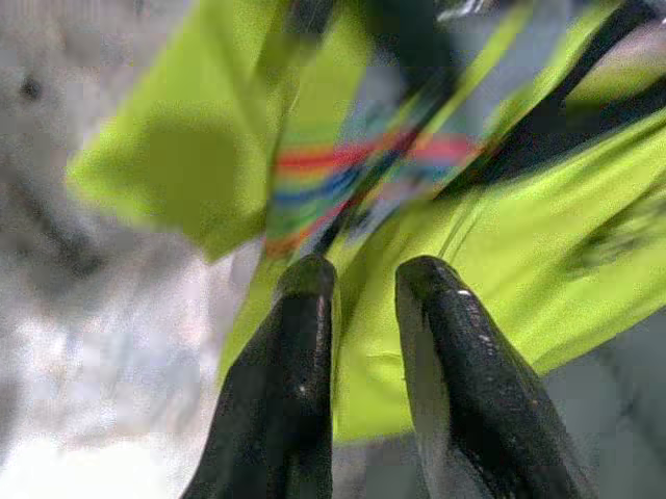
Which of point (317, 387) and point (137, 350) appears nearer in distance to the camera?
point (317, 387)

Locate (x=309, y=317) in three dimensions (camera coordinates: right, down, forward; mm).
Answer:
(-4, 12, 71)

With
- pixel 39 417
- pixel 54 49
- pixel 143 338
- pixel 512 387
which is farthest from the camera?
pixel 54 49

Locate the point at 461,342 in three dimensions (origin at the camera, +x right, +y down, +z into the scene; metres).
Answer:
(0.020, 0.015, 0.065)

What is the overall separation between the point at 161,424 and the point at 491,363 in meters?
0.749

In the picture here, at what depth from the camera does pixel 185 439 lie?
0.701 meters

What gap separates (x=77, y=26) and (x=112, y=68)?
0.120 m

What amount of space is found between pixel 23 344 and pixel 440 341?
755 millimetres

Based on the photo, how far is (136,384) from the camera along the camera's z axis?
2.274 ft

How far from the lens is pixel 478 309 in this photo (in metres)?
0.072

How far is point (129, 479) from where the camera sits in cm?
63.7

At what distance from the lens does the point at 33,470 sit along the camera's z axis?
23.01 inches

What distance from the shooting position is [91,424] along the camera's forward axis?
63.8 cm

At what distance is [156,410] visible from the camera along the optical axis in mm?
693

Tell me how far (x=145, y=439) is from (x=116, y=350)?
149mm

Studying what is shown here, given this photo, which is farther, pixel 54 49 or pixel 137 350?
pixel 54 49

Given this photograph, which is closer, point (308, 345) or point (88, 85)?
point (308, 345)

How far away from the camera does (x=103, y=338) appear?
695mm

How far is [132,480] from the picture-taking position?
63.8 cm

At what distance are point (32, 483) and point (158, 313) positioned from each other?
28.8cm

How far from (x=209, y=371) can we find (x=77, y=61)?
2.370 feet

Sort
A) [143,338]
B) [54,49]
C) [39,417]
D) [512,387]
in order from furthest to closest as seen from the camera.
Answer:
[54,49] > [143,338] > [39,417] > [512,387]

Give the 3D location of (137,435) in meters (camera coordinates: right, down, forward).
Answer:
(-0.305, 0.300, 0.665)
